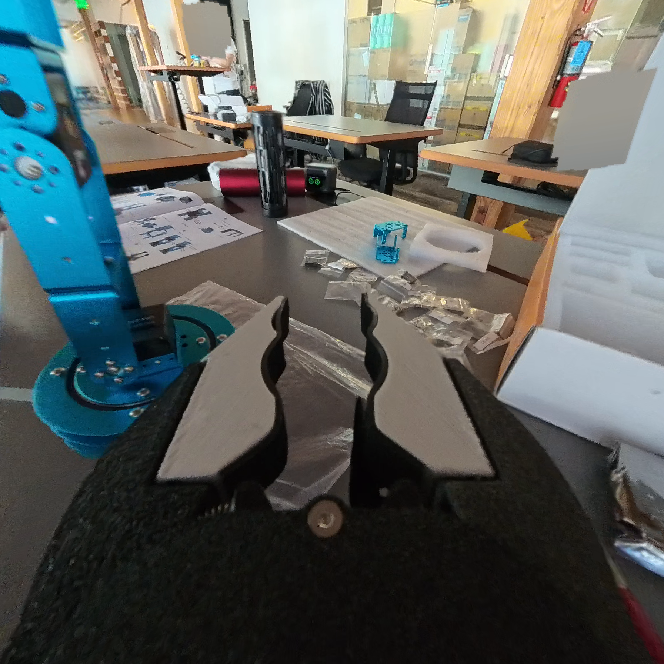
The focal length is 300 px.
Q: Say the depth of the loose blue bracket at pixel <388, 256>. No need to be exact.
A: 48 centimetres
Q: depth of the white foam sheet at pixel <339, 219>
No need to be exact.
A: 60 centimetres
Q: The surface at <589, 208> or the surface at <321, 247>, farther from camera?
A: the surface at <321, 247>
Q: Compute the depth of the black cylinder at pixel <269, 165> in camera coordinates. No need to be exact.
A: 56 centimetres
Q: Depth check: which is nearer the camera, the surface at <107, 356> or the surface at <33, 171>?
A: the surface at <33, 171>
